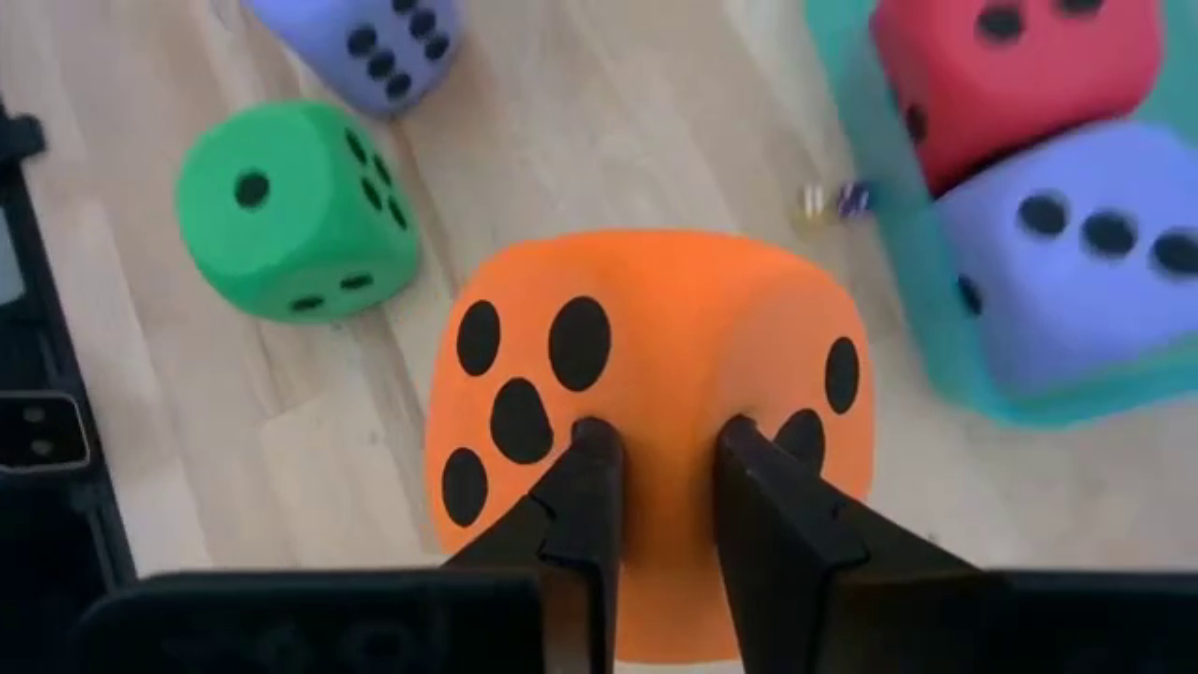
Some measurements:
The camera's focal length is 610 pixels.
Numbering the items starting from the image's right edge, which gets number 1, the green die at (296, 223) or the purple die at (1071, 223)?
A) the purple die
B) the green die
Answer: A
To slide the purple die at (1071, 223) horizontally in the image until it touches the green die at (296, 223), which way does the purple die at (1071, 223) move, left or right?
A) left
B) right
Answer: A
